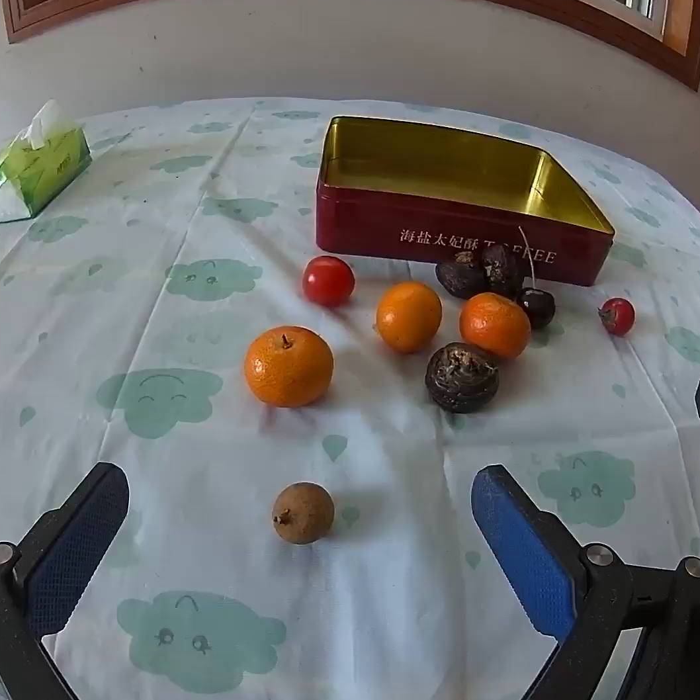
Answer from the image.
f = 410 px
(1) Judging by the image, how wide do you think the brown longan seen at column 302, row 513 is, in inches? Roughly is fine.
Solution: 1 inch
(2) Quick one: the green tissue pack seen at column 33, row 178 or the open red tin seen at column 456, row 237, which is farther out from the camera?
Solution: the green tissue pack
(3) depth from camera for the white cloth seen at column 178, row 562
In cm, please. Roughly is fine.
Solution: 15 centimeters
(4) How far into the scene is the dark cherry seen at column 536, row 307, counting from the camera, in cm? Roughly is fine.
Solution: 23 centimeters
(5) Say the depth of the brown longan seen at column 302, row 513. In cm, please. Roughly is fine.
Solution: 14 centimeters
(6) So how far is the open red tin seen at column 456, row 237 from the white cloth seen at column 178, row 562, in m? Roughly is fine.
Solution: 0.25 meters
